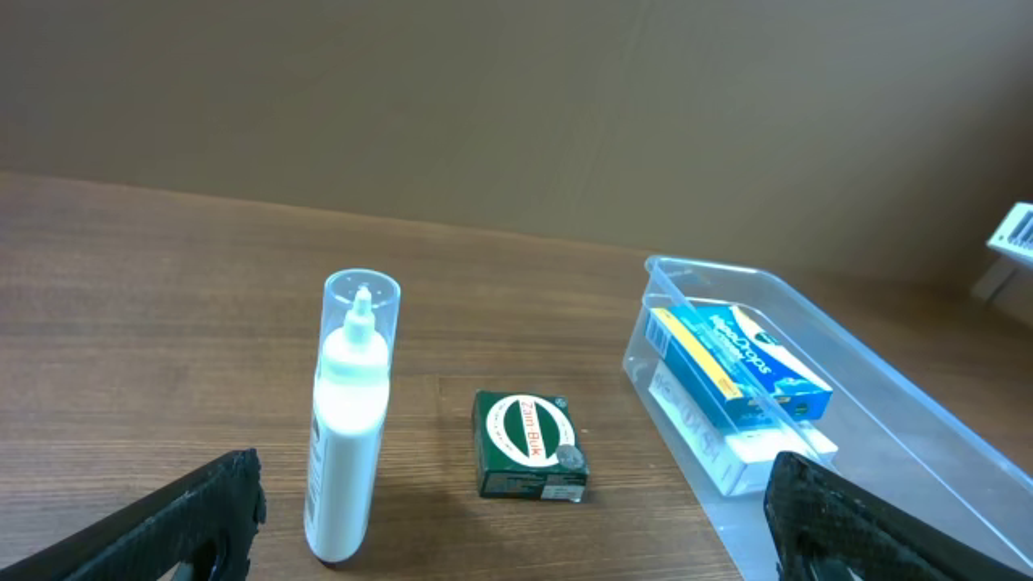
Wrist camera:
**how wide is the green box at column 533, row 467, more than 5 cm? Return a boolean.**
True

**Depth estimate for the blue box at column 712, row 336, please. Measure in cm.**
Around 37.3 cm.

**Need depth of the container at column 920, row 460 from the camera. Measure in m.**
Around 0.317 m.

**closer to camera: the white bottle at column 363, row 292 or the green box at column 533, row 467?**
The white bottle.

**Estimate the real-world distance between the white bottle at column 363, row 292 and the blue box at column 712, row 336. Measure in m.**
Around 0.263 m.

